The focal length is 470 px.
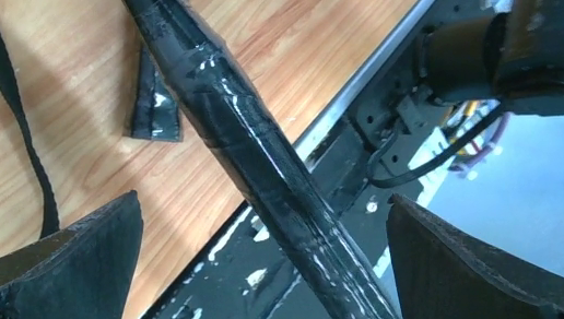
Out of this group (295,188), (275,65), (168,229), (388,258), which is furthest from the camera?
(388,258)

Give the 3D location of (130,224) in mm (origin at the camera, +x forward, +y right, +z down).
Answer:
(134, -43, 19)

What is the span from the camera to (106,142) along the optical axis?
0.245 m

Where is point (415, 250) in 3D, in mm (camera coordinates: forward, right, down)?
(123, 34, 23)

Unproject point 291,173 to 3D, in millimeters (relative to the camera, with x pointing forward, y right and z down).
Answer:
(158, 3, 4)

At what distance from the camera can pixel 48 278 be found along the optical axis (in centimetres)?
8.4

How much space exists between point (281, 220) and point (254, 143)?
29 millimetres

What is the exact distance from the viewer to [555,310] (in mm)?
68

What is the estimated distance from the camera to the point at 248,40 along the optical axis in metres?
0.292

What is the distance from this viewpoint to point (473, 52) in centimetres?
33.4

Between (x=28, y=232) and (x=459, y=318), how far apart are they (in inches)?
8.04

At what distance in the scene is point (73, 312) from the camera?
0.095m

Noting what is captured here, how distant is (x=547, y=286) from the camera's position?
83 mm

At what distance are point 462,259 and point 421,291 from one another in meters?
0.025

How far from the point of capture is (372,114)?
348 millimetres

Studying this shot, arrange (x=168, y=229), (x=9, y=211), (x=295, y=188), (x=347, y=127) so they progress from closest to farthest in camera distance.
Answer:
1. (x=295, y=188)
2. (x=9, y=211)
3. (x=168, y=229)
4. (x=347, y=127)

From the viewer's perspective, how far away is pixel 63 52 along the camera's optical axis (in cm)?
23.0

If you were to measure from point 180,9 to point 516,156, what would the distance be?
1.421 feet

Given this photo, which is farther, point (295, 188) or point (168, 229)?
point (168, 229)

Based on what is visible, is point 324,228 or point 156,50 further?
point 324,228

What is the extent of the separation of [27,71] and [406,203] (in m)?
0.186

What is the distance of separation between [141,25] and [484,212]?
0.399 meters

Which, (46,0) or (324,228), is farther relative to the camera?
(46,0)
